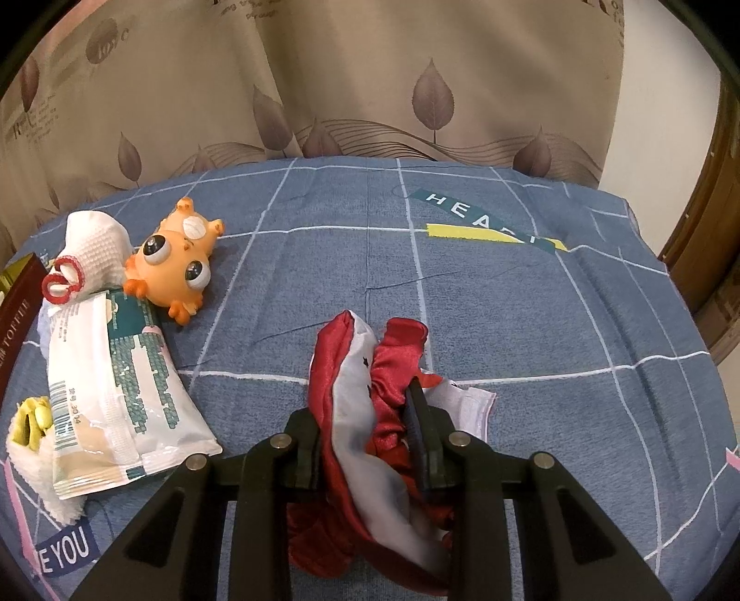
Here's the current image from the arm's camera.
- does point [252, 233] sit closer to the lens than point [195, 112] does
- Yes.
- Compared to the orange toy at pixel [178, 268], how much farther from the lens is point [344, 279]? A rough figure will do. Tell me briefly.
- 41 millimeters, approximately.
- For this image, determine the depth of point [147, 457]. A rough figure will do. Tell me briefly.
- I'd say 83 millimeters.
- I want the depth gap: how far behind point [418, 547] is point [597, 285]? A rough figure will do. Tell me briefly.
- 119 millimeters more distance.
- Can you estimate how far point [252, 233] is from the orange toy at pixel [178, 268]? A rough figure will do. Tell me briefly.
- approx 84 millimeters
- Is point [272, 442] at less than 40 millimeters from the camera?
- No.
